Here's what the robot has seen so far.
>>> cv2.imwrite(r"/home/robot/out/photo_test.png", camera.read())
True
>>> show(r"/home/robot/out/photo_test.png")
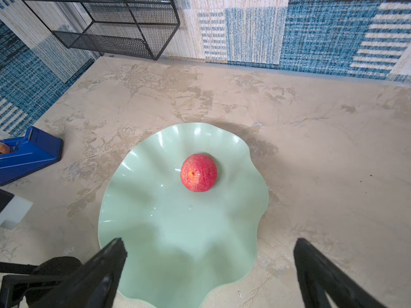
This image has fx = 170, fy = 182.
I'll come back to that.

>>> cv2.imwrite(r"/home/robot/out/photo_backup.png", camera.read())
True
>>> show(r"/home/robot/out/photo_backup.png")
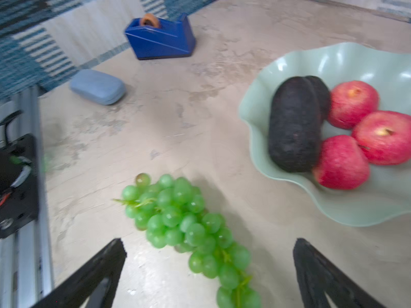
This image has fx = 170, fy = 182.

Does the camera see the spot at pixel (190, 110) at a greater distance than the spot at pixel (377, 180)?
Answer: yes
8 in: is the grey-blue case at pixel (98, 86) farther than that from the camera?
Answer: yes
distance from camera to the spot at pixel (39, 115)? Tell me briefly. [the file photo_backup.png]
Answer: Maybe 16.1 in.
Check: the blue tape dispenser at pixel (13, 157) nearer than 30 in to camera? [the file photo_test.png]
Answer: yes
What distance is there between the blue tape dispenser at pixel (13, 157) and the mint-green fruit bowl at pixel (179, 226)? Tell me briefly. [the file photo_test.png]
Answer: Somewhere around 14.8 in.
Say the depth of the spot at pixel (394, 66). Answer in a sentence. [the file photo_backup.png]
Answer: The spot at pixel (394, 66) sits about 8.3 in away.
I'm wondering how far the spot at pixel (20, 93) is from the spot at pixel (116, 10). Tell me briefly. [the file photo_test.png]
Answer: About 14.0 in, straight-line.
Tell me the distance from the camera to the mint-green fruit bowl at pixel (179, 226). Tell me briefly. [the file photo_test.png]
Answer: Looks like 10.7 in.
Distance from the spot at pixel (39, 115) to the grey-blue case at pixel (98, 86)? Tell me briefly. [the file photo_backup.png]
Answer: approx 7.0 in
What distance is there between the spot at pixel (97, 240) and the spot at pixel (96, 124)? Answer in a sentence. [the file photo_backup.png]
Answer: I'd say 8.6 in.
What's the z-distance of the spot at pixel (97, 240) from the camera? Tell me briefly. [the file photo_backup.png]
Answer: Estimated at 9.1 in.
